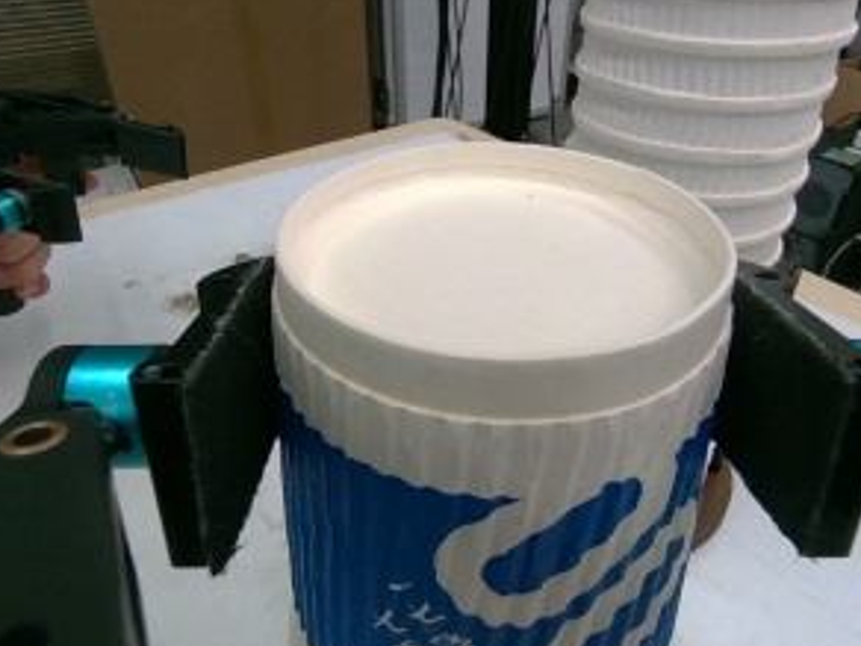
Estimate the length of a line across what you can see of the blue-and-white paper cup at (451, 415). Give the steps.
Actual size ≈ 5.4 cm
Edge pixels: (284, 415), (709, 415)
Size in the image = 709 - 284 = 425 px
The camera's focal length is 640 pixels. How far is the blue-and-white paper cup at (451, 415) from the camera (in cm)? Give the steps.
Distance from the camera = focal length × actual size / size in the image = 640 × 5.4 / 425 = 8.1 cm
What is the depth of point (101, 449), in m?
0.067
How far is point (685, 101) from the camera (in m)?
0.175
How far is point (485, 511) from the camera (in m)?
0.073
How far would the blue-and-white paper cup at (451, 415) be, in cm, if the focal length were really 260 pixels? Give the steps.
Distance from the camera = focal length × actual size / size in the image = 260 × 5.4 / 425 = 3.3 cm
